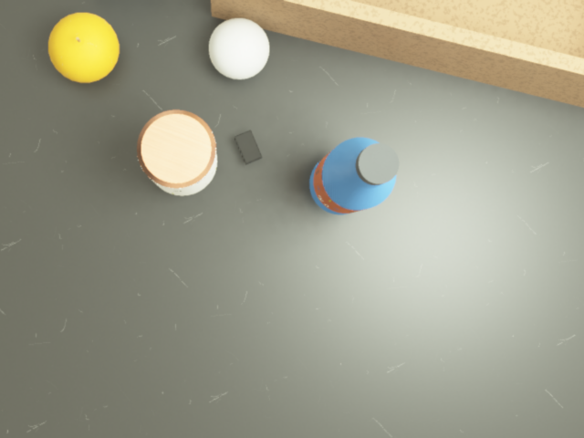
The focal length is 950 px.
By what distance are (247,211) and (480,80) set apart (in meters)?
0.262

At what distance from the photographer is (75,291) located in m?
0.903

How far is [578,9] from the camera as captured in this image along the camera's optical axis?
3.097 feet

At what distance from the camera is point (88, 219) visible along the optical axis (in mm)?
906

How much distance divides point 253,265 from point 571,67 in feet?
1.130

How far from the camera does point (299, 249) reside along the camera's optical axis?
920mm

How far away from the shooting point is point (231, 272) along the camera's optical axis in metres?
0.914

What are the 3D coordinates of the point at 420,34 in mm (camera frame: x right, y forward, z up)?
(110, 813, 159)

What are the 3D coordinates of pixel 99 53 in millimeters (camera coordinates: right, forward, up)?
(-173, 858, 150)

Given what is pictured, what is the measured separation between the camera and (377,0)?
3.049ft

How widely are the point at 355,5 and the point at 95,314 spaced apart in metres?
0.377

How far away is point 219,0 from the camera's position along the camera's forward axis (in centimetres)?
85.4

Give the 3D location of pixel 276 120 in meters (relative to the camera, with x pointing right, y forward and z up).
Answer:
(-0.015, 0.922, 0.095)

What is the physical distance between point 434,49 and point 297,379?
0.337m

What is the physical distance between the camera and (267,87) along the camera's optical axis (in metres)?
0.922

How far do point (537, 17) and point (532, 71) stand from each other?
115 mm

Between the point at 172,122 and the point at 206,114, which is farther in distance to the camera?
the point at 206,114

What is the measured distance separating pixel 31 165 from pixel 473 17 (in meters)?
0.453

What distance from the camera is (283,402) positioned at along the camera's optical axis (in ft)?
3.000
